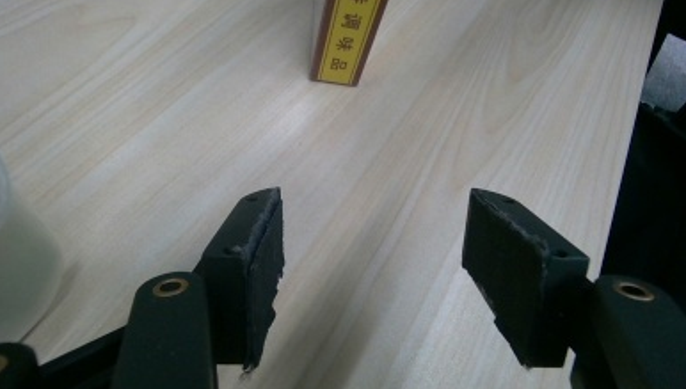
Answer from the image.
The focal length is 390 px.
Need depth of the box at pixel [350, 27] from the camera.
6.2 in
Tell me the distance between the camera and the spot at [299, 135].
6.6 in
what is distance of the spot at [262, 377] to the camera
4.8 in
